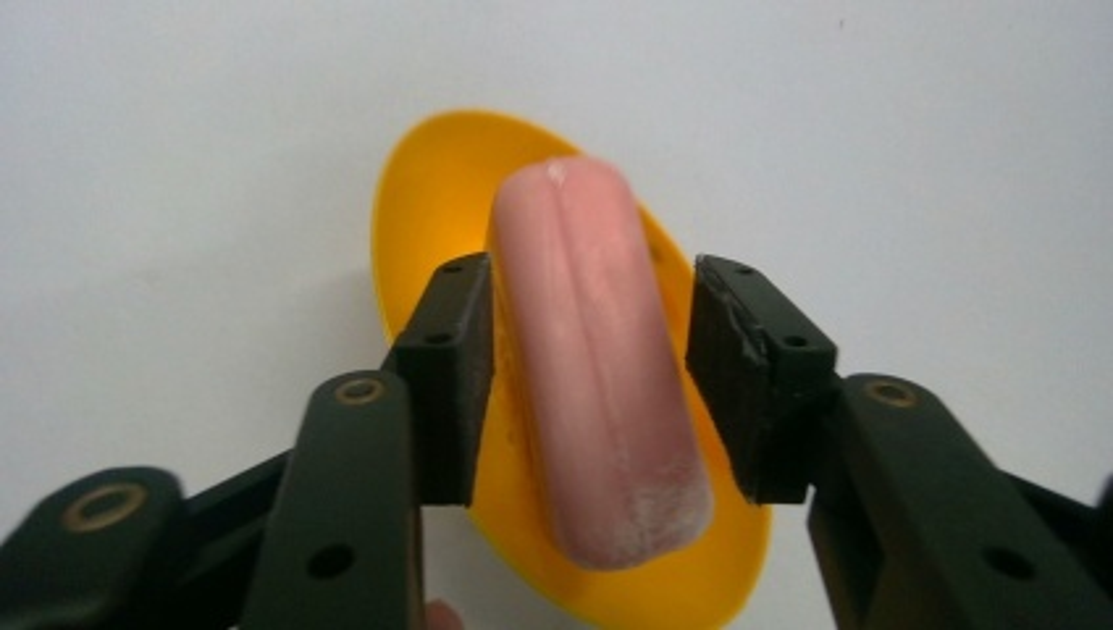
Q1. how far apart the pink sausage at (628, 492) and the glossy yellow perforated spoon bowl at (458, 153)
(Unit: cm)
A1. 9.0 cm.

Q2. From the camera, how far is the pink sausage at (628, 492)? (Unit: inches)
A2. 4.1 in.

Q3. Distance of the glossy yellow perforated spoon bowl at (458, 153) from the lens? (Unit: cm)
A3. 14.2 cm.

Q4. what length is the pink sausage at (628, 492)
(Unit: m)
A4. 0.076 m.

